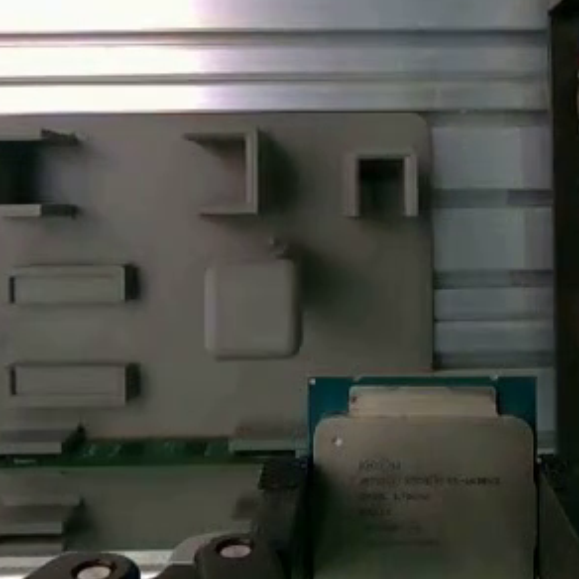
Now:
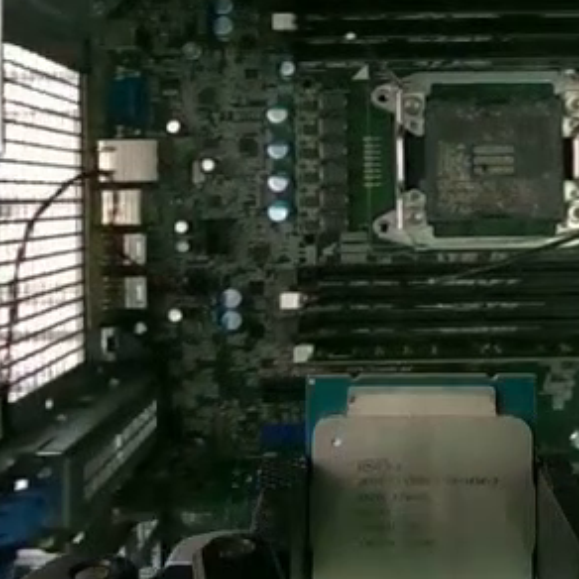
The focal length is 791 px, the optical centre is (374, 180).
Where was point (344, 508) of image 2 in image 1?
moved
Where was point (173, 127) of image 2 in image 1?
out of view
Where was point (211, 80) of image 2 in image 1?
out of view
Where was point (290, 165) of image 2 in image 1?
out of view
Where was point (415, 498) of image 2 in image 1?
moved
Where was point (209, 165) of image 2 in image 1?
out of view
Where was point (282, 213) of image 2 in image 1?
out of view
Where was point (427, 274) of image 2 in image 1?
out of view
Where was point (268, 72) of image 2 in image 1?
out of view
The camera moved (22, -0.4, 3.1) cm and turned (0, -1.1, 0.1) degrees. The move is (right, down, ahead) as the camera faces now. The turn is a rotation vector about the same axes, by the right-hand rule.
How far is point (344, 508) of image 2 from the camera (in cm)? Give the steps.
Same point in image 1: it moved, so can't triangulate
Estimated depth: about 15.1 cm
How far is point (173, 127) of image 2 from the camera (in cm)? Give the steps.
Same point in image 1: out of view, so can't triangulate
Estimated depth: about 32.9 cm
